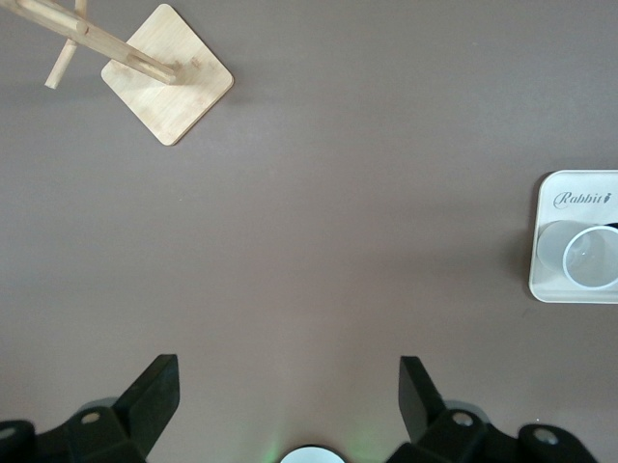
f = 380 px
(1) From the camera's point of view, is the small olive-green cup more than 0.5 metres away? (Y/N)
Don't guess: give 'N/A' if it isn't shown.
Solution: N/A
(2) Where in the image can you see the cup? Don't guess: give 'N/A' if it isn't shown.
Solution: (581, 256)
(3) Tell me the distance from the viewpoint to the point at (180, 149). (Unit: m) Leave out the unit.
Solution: 0.629
